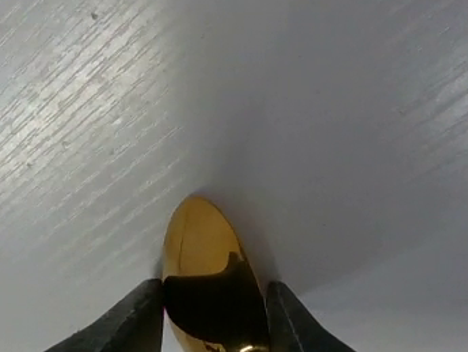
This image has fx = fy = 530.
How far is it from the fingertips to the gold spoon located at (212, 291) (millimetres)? The gap is 10 mm.
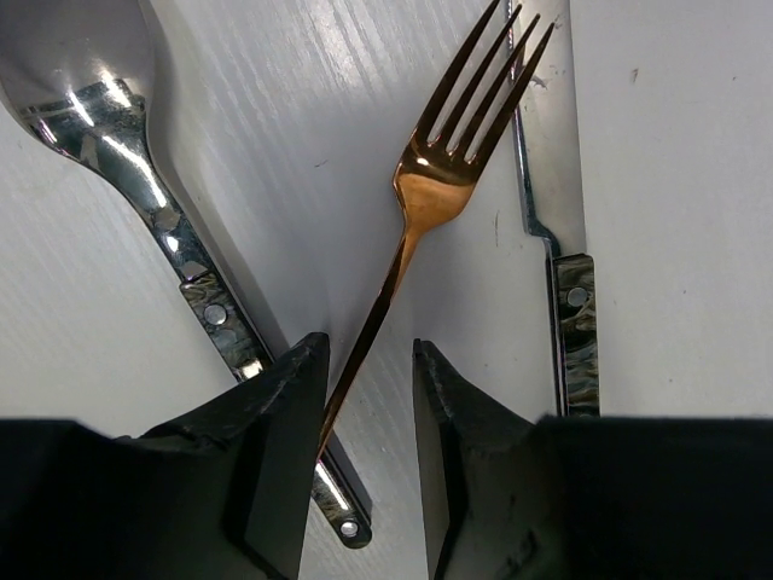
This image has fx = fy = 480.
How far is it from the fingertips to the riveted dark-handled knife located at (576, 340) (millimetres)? The gap is 68 mm.
